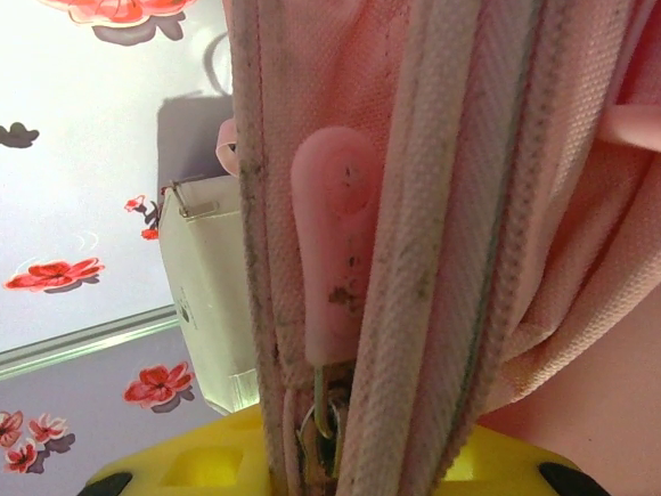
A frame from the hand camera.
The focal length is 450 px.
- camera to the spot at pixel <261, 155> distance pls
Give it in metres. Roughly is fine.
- about 0.07 m
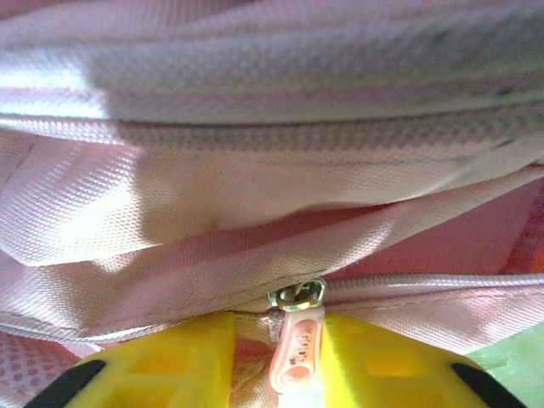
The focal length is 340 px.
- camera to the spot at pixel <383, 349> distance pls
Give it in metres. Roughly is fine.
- about 0.07 m
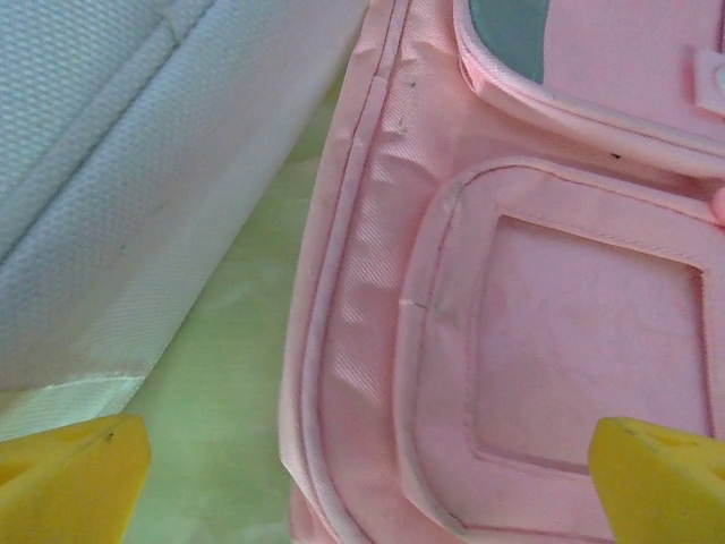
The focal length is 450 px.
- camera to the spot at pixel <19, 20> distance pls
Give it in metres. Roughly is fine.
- about 0.08 m
